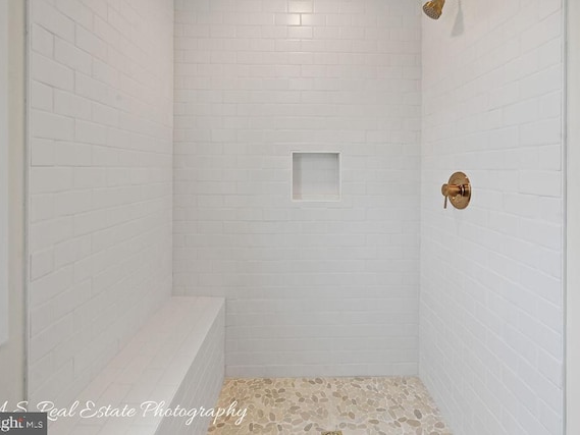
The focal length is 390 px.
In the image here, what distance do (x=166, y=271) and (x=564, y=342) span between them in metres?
1.97

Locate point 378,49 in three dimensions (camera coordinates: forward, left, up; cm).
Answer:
(238, -54, 103)

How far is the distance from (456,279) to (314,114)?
1.25 m

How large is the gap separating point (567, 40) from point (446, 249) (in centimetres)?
114

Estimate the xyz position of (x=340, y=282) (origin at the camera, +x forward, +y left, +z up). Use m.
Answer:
(2.45, -0.32, -0.41)

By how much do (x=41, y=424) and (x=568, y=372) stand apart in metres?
1.50

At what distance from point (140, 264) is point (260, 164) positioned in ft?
2.99

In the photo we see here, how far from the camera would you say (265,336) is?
8.10ft

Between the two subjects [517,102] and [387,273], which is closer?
[517,102]

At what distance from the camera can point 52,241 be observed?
1.25 meters

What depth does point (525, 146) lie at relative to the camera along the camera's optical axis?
1.30 meters

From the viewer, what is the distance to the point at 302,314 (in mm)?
2461

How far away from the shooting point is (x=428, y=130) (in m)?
2.27

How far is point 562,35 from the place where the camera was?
1.11 m

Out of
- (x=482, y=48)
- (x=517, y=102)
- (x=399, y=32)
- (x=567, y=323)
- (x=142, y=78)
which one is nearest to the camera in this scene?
(x=567, y=323)

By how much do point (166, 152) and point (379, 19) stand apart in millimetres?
1509

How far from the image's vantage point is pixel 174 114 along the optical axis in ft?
7.91

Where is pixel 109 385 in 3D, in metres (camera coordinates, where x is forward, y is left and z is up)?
(1.46, 0.66, -0.61)

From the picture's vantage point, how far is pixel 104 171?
158 cm

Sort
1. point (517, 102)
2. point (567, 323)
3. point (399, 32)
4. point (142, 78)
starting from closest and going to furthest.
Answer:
point (567, 323) → point (517, 102) → point (142, 78) → point (399, 32)

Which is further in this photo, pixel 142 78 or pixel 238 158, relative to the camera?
pixel 238 158

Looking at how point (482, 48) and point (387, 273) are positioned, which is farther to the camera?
point (387, 273)

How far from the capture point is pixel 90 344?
1474mm
